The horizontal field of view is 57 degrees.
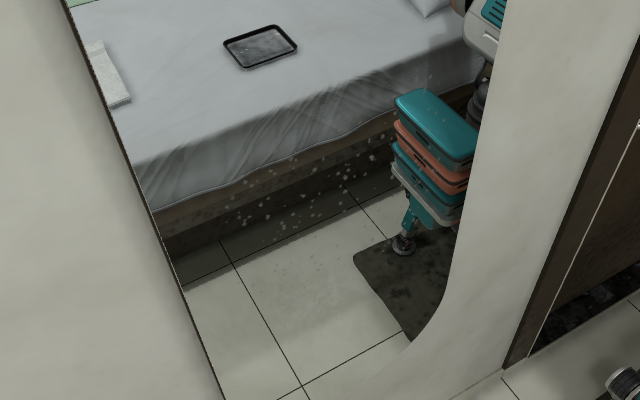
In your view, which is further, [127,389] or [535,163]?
[535,163]

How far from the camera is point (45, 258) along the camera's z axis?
0.667 m

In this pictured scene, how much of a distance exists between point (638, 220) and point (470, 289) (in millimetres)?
870

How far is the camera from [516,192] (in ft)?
3.790

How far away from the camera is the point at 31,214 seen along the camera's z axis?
618 millimetres

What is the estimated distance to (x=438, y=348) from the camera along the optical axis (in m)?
1.518

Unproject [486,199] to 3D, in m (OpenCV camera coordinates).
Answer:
(0.315, -0.001, 1.111)

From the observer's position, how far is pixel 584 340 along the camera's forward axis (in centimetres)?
208.1

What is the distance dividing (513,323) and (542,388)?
0.432 m

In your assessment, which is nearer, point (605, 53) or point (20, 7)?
point (20, 7)

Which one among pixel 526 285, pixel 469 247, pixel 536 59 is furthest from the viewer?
pixel 526 285

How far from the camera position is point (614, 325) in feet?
6.935

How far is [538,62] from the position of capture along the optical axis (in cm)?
90.2

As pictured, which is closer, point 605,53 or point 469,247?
point 605,53

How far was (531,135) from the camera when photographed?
1038 millimetres

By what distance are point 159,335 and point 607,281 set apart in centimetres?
183.0

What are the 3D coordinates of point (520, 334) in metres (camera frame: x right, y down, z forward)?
(0.597, 0.401, 1.752)

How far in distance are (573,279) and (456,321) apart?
28.08 inches

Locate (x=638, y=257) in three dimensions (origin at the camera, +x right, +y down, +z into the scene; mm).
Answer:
(1180, 213, 2180)

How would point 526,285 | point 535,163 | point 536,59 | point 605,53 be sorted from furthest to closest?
point 526,285 → point 535,163 → point 605,53 → point 536,59

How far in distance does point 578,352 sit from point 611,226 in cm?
51.7

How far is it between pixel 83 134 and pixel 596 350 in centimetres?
198.6

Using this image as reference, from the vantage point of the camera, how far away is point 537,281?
1.557m
